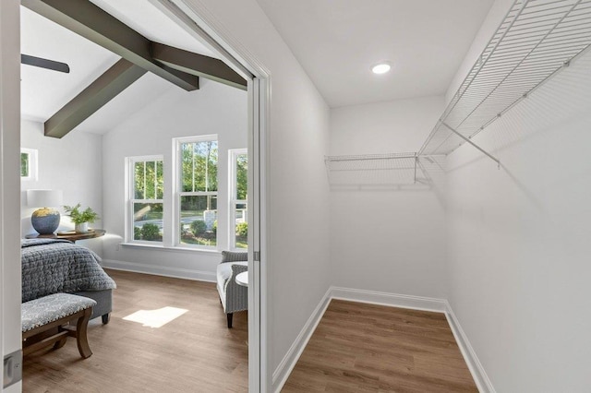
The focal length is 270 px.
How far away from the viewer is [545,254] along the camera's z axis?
112cm

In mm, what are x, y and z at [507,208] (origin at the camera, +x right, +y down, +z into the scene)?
(1177, 64, 1479)

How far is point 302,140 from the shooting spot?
2354 millimetres

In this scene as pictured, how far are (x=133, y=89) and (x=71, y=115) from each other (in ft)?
3.07

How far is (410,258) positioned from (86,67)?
15.5 feet

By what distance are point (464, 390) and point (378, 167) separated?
7.15 ft

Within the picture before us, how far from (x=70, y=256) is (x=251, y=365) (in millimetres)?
2142

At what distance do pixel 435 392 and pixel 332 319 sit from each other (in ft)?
3.79

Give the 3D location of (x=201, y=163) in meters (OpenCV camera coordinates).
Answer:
(-1.52, -0.53, 4.32)

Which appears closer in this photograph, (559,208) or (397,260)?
(559,208)

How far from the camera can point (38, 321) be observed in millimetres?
1860

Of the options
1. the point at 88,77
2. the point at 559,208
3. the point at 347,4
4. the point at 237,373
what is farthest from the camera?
the point at 88,77

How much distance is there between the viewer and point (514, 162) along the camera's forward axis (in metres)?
1.39

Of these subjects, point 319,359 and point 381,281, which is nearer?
point 319,359

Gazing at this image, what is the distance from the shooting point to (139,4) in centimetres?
219

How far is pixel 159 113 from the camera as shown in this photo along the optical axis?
4438mm

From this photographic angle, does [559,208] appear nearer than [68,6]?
Yes

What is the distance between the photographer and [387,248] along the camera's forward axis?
316 cm

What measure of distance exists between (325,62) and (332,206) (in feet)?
5.58

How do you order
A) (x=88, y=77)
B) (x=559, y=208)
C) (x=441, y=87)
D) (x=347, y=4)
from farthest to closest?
1. (x=88, y=77)
2. (x=441, y=87)
3. (x=347, y=4)
4. (x=559, y=208)

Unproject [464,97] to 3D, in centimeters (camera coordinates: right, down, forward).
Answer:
(87, -51, 138)

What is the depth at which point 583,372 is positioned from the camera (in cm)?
91

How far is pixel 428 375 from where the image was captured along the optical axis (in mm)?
1952
